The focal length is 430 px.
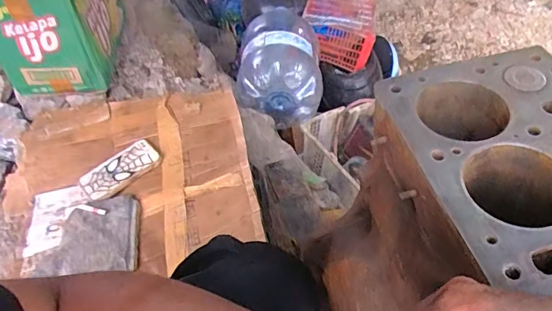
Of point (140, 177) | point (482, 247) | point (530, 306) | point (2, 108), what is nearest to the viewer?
point (530, 306)

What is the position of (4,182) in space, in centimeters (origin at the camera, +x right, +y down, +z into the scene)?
(-52.7, 5.3, 93.4)

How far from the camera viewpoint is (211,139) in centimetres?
94.3

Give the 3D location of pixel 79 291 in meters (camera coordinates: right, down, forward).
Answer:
(-0.140, 0.099, 0.334)

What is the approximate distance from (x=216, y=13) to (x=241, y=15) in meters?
0.096

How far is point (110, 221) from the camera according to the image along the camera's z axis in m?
0.829

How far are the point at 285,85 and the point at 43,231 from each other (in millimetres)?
616

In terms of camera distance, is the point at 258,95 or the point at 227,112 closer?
the point at 227,112

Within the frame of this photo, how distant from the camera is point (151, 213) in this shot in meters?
0.859

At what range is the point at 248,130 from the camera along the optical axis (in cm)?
107.0

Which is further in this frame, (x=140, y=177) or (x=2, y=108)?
(x=2, y=108)

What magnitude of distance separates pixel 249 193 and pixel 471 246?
0.567 metres

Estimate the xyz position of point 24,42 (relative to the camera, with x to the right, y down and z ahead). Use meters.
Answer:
(-0.499, -0.226, 0.957)

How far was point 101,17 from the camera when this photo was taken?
1080mm

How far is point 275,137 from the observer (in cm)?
109.1

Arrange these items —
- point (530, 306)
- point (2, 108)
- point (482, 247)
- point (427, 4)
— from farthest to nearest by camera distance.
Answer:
1. point (427, 4)
2. point (2, 108)
3. point (482, 247)
4. point (530, 306)

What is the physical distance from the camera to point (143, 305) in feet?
1.001

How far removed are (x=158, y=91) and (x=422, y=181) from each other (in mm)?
955

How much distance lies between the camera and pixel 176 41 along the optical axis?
1.269 metres

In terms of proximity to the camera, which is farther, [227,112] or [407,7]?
[407,7]

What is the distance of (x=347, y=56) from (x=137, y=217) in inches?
35.53

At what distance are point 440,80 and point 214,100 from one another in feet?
2.350

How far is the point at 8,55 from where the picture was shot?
0.979m
